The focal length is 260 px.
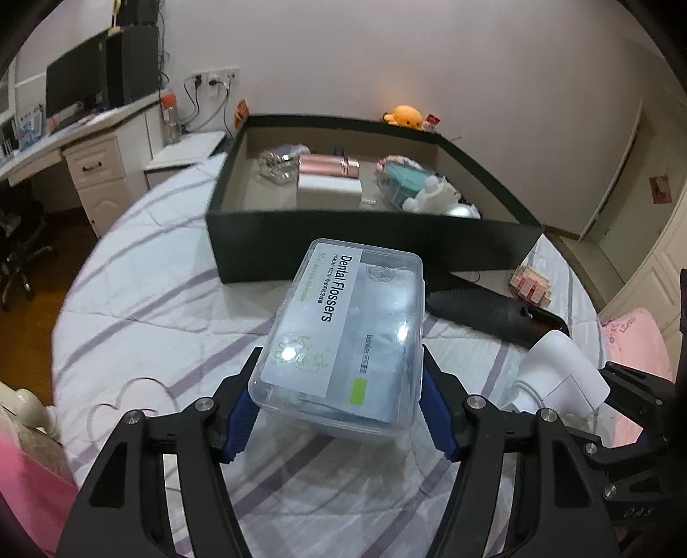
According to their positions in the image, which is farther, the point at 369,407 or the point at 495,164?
the point at 495,164

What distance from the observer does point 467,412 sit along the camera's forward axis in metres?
0.070

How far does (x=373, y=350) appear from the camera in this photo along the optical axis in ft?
0.311

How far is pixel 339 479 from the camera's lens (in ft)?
0.326

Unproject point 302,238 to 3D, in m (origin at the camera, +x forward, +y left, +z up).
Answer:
(0.151, 0.020, 0.026)

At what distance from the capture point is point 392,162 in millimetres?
247

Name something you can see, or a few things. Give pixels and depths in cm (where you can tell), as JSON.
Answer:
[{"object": "black tray", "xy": [373, 227], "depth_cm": 15.5}, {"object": "monitor", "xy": [86, 86]}, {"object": "rose-gold tube", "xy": [329, 166], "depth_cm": 20.8}, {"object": "teal case", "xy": [408, 180], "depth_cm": 23.1}, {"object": "white box", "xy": [329, 193], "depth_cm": 19.2}]

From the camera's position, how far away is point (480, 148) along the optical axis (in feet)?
4.453

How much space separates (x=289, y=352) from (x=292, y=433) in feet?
0.174

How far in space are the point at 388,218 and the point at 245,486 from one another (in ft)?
0.534

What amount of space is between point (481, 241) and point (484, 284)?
0.043 m

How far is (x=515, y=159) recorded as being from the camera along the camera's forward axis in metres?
1.414

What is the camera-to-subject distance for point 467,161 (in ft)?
0.933

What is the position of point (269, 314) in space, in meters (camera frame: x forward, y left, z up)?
(0.157, 0.041, -0.019)

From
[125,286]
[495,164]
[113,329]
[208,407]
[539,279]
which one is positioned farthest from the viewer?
[495,164]

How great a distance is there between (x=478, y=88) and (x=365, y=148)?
1.409 m

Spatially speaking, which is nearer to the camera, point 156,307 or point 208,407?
point 208,407

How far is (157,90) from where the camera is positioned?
30.16 inches
